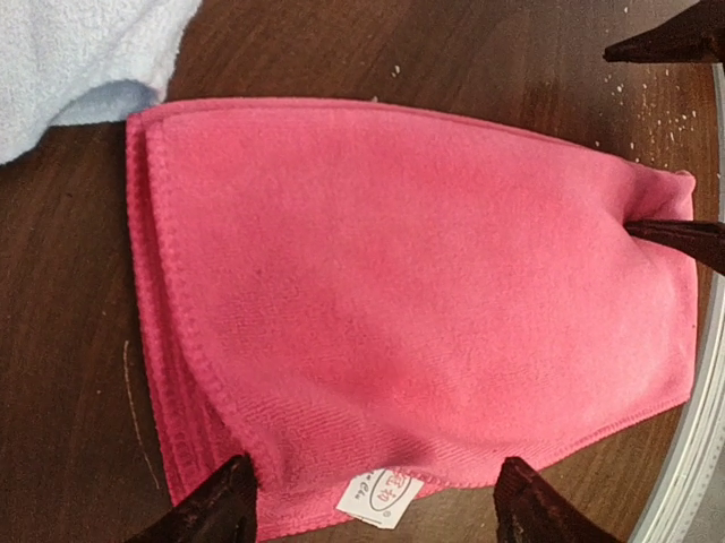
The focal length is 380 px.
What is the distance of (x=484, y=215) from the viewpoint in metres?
0.14

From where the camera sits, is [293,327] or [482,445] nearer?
[293,327]

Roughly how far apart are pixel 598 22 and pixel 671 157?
0.368ft

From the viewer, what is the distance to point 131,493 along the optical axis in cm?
10.5

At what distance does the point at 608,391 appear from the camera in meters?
0.16

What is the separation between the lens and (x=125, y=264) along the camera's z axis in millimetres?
106

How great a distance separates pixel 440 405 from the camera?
0.427 feet

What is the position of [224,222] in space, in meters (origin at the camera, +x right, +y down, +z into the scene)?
(-0.044, -0.018, 0.108)

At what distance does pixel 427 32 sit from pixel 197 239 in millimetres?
129

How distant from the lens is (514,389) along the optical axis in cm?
14.3

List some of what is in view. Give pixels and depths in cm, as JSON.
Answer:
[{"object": "white tag", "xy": [380, 498], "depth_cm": 12.9}]

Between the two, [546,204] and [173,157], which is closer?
[173,157]

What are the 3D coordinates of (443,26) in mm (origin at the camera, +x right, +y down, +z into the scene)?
(33, -117, 144)

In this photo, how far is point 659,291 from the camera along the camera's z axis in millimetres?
176

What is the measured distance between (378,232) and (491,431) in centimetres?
8.9

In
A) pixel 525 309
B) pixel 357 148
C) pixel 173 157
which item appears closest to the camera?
pixel 173 157

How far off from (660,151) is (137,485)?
1.151ft

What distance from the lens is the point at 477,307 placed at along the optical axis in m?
0.14
